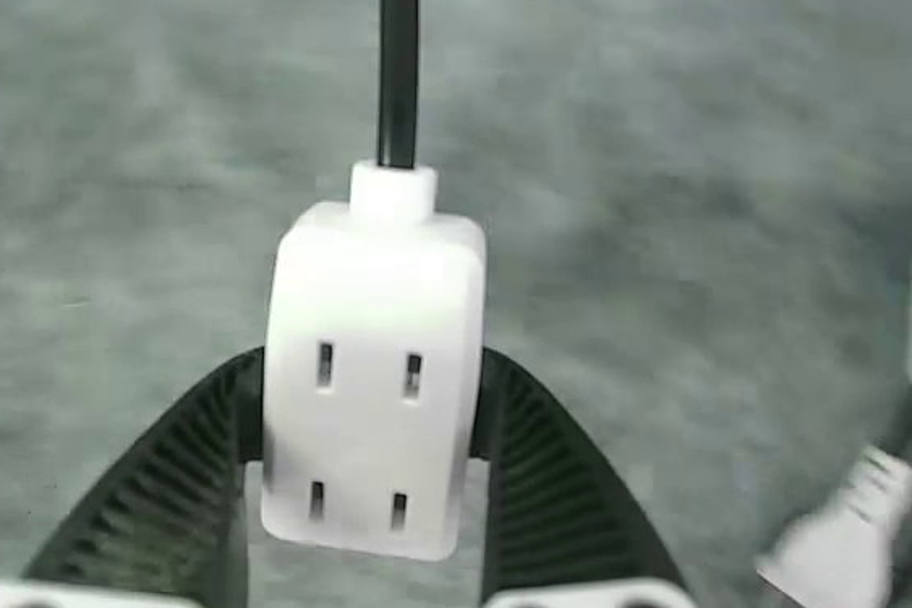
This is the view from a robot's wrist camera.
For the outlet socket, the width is 31 millimeters.
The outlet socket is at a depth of 102 millimeters.
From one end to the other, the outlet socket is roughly 58 millimeters.
